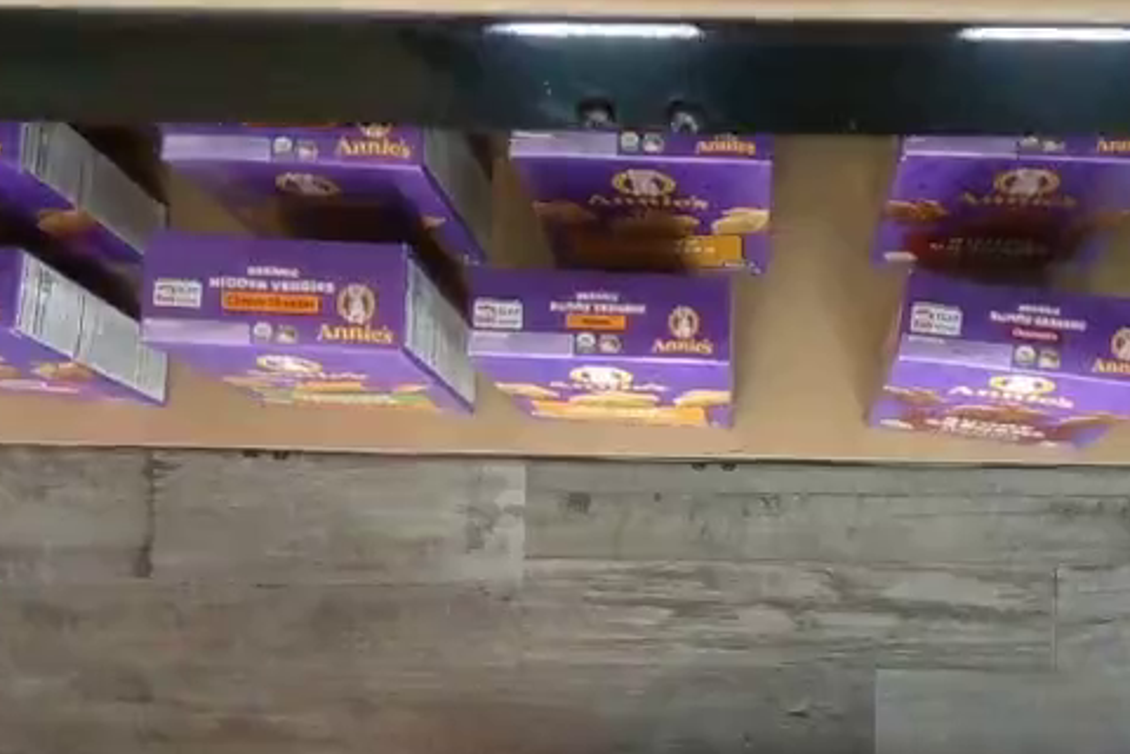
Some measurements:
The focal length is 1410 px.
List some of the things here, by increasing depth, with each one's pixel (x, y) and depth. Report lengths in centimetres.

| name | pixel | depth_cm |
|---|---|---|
| purple macaroni box | [566, 345] | 73.4 |
| purple macaroni box | [281, 321] | 73.8 |
| purple macaroni box | [368, 180] | 76.5 |
| purple macaroni box | [606, 201] | 80.1 |

